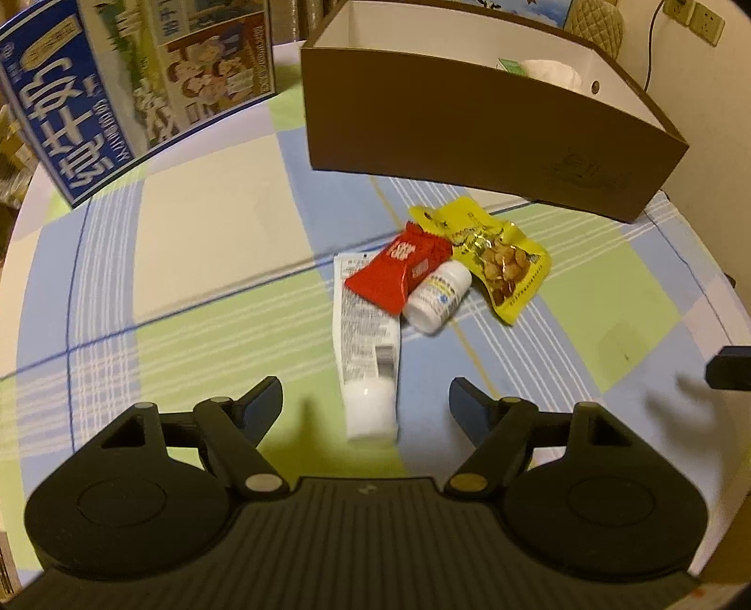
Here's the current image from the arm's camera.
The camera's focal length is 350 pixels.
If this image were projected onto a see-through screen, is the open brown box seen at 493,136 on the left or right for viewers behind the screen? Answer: Left
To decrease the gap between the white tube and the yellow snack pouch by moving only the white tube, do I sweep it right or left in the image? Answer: Right
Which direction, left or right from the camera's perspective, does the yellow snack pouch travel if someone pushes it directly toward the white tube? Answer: Left
